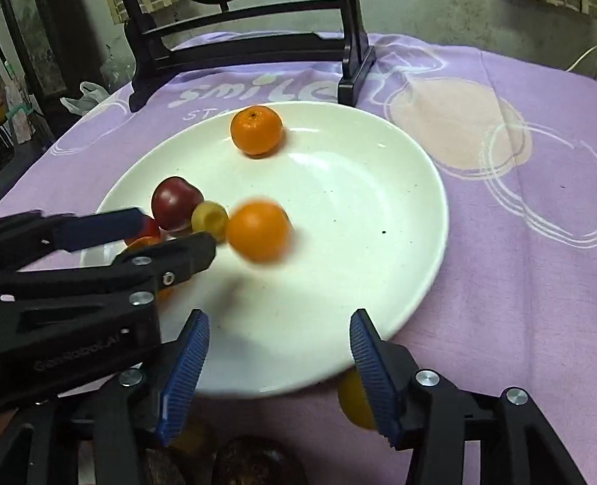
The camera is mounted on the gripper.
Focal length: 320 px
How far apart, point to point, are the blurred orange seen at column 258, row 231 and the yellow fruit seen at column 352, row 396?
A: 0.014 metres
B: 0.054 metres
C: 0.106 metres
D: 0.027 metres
C
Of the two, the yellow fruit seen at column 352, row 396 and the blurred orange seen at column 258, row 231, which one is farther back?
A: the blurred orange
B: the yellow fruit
A
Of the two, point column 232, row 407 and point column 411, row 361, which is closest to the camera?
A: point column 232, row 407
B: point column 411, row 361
B
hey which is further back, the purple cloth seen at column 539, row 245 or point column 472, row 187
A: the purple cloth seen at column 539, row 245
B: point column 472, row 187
B
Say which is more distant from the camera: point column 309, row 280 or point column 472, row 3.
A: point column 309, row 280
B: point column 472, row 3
B
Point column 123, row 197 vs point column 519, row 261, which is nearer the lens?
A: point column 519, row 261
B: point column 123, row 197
A
